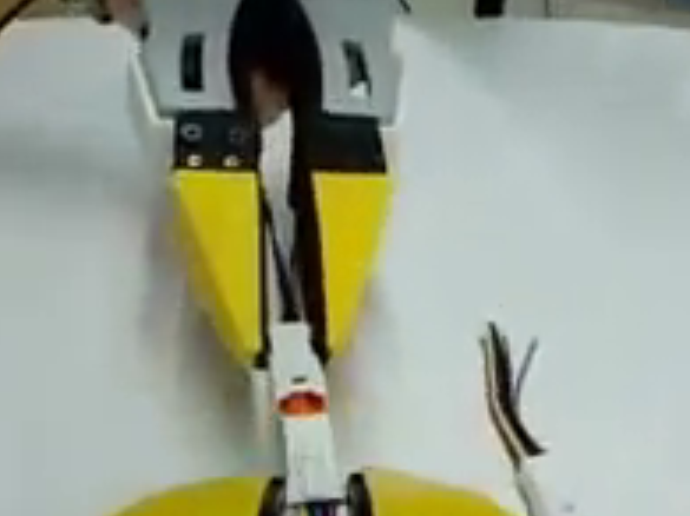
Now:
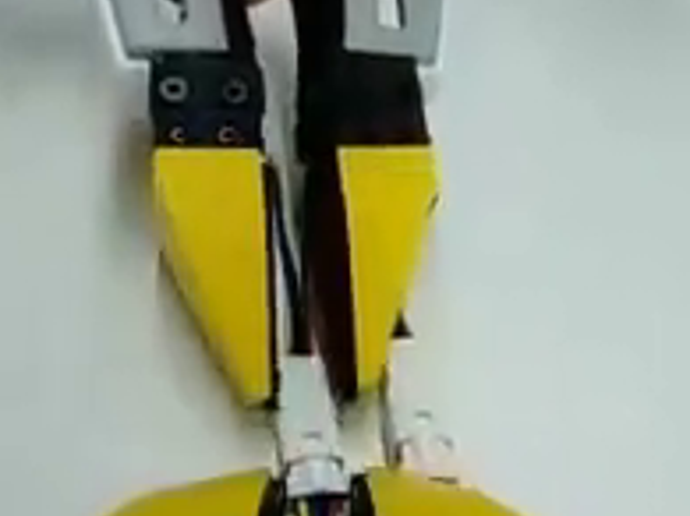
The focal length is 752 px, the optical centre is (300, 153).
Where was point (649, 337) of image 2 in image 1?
out of view
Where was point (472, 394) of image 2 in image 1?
[589, 487]
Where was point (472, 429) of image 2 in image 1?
[594, 514]
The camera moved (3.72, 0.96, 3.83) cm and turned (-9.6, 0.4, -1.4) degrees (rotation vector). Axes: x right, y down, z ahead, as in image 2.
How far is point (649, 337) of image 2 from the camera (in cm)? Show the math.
In image 1: out of view, so can't triangulate
Depth ≈ 16.1 cm
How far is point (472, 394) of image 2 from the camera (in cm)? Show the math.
In image 1: (589, 487)
Lens distortion: too large to triangulate
Depth ≈ 14.7 cm
